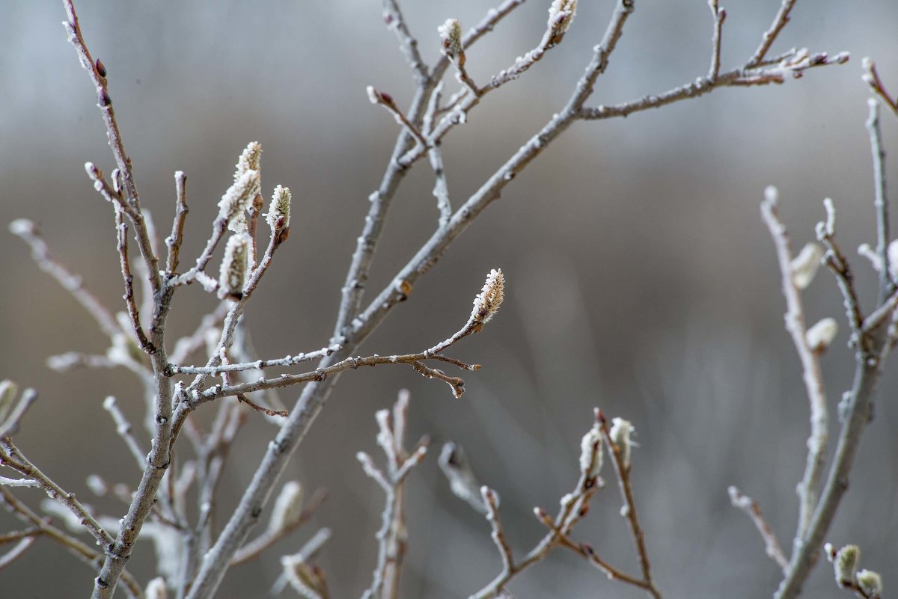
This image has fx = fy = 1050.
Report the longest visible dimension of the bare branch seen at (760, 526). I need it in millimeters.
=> 36 mm
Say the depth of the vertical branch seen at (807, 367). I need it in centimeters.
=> 39.4 cm
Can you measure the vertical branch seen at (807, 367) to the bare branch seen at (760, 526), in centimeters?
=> 6.2 cm
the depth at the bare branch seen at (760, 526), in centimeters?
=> 37.9 cm
